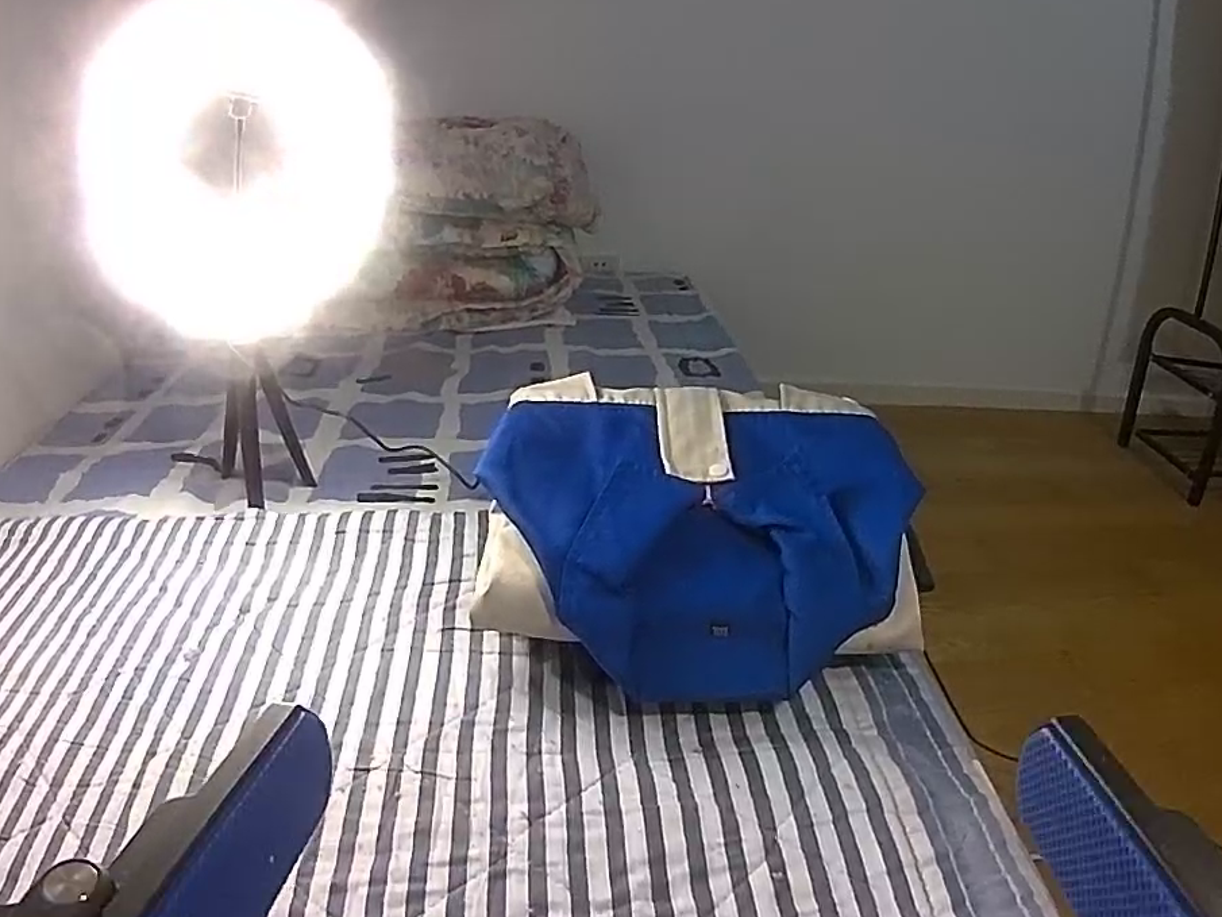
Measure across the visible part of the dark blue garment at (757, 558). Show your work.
Real size ≈ 25.9 cm
Edge pixels: (530, 547), (898, 565)
Size in pixels = √((898 − 530)² + (565 − 547)²) = 368 px
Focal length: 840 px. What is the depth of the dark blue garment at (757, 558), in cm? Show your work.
Distance from the camera = focal length × real size / size in pixels = 840 × 25.9 / 368 = 59.1 cm
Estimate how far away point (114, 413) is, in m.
0.90
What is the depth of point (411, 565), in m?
0.68
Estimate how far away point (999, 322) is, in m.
2.17
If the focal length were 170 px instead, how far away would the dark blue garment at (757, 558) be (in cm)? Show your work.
Distance from the camera = focal length × real size / size in pixels = 170 × 25.9 / 368 = 12.0 cm
